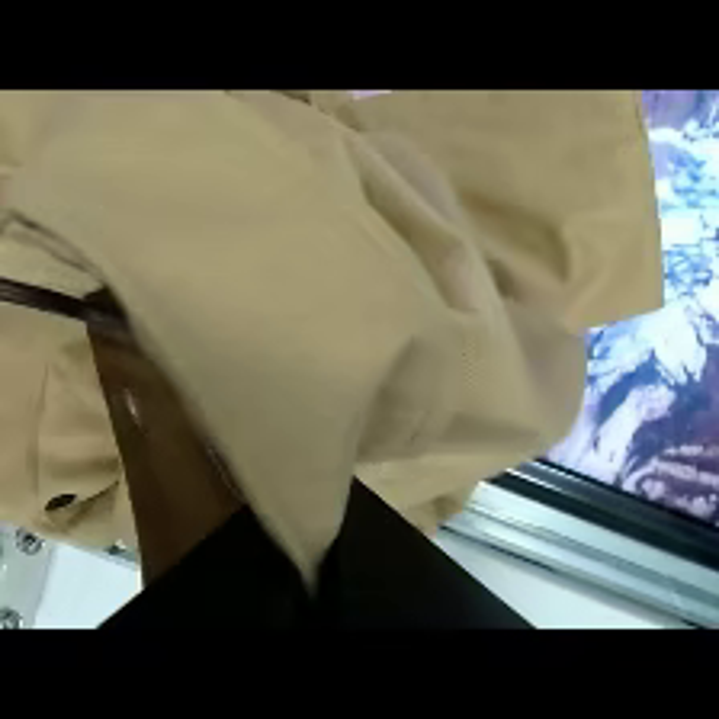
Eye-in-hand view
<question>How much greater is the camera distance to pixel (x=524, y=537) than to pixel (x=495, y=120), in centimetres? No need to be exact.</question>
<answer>10</answer>
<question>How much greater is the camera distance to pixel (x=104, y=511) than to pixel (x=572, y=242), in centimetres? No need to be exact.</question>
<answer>9</answer>
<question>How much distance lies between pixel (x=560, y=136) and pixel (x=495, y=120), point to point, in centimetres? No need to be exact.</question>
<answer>3</answer>
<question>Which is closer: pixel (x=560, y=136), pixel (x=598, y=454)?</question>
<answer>pixel (x=560, y=136)</answer>
